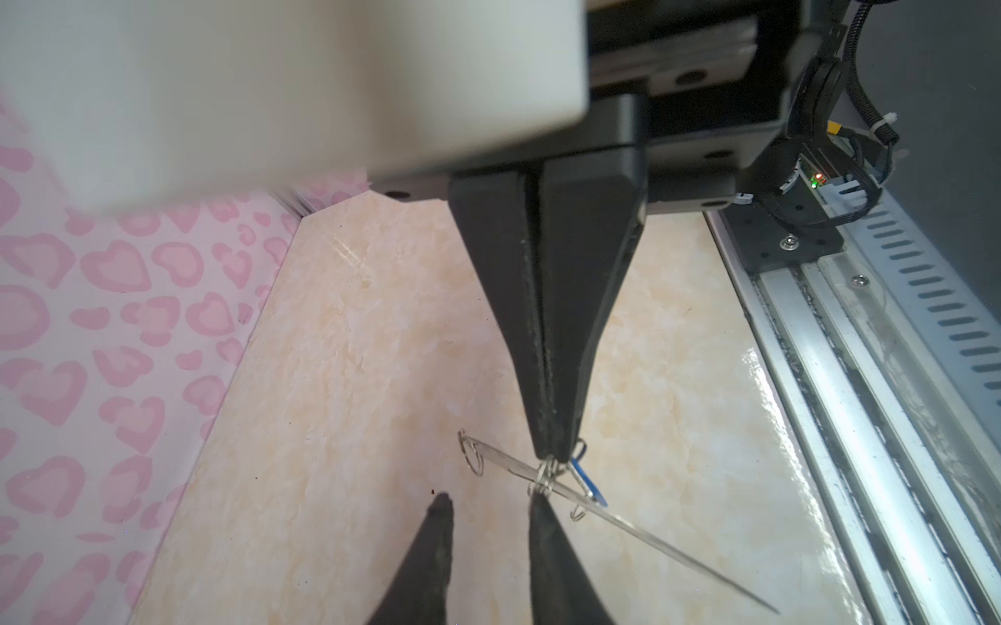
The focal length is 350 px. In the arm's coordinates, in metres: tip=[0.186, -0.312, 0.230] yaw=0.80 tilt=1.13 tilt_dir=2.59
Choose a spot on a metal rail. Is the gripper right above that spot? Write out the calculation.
Metal rail: pixel (845, 352)
Going straight down, the gripper lands at: (609, 553)
Error right in the picture ≈ 0.196 m
Error up in the picture ≈ 0.115 m
Picture right, in the arm's axes = (cos(yaw), sin(yaw)) = (cos(0.80), sin(0.80)) = (0.697, 0.717)
Picture up, in the arm's axes = (-sin(yaw), cos(yaw)) = (-0.717, 0.697)
Move = error right × picture right + error up × picture up = 0.196 × (0.697, 0.717) + 0.115 × (-0.717, 0.697) = (0.054, 0.221) m
Goal = tip + move = (0.186, -0.312) + (0.054, 0.221) = (0.240, -0.091) m
Distance to move = √(0.054² + 0.221²) = 0.228 m
Lined up (within 0.02 m)? 0.228 ≥ 0.02, so no
